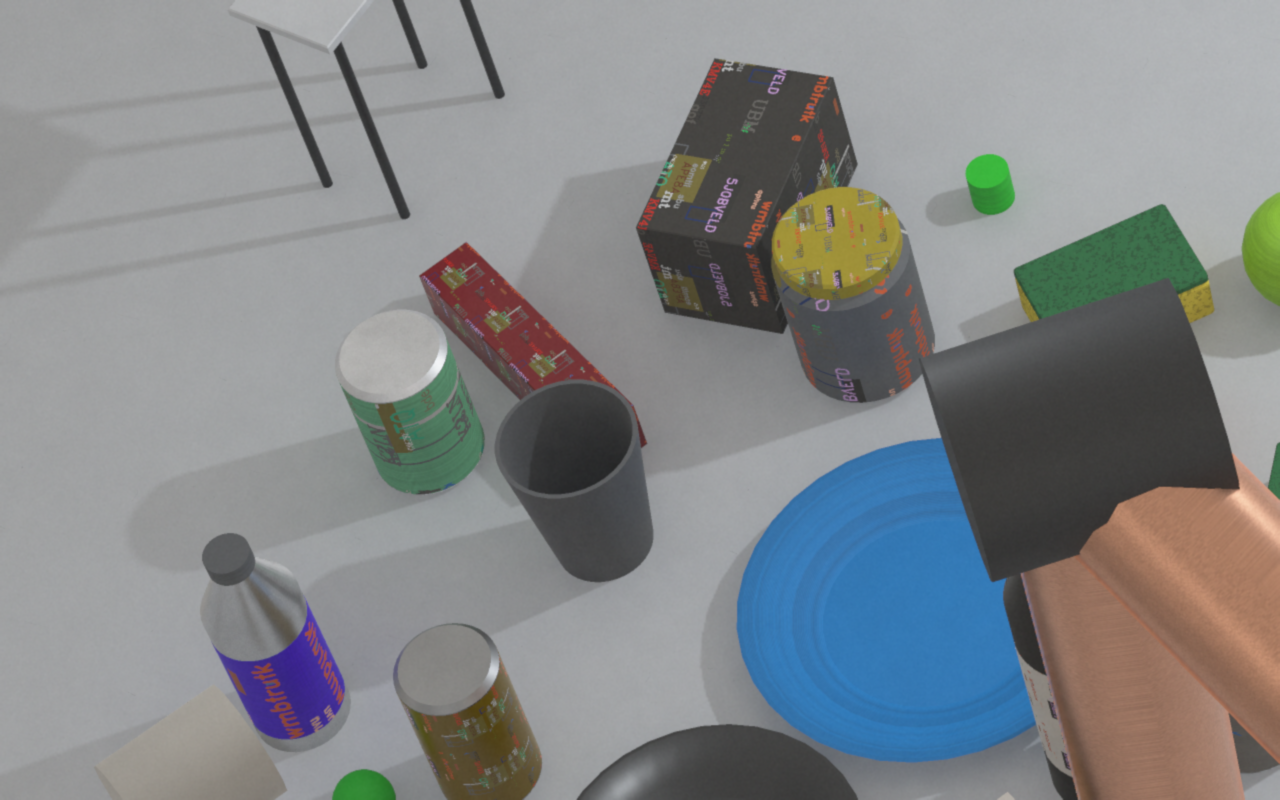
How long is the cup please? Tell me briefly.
About 13 cm.
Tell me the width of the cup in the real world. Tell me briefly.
Around 8 cm across.
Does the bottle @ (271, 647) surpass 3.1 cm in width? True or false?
True
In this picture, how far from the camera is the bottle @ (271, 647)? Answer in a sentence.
It's 298 cm away.
